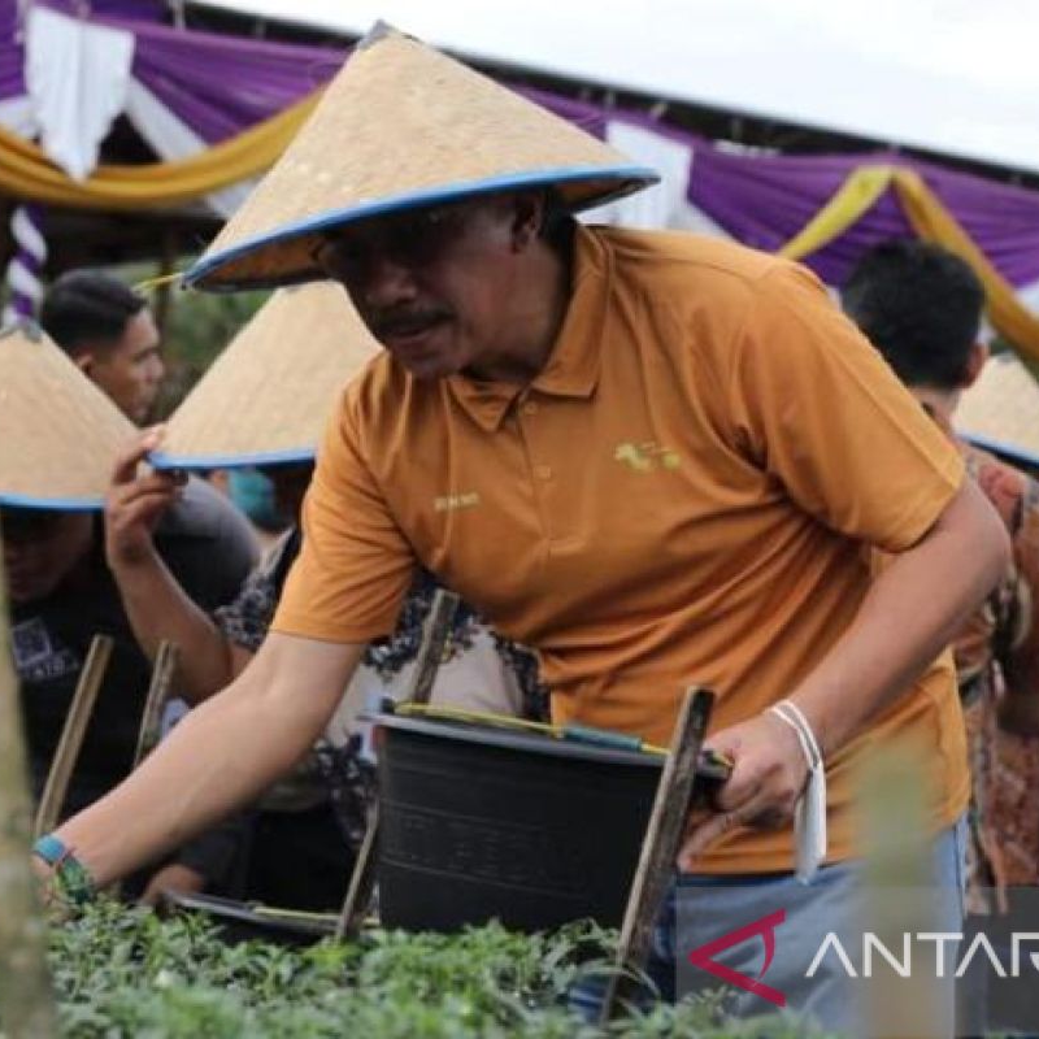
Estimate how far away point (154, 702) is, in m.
3.629
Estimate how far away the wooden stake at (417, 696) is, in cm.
294.7
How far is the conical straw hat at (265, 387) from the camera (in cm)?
389.8
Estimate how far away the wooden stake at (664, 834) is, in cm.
223.2
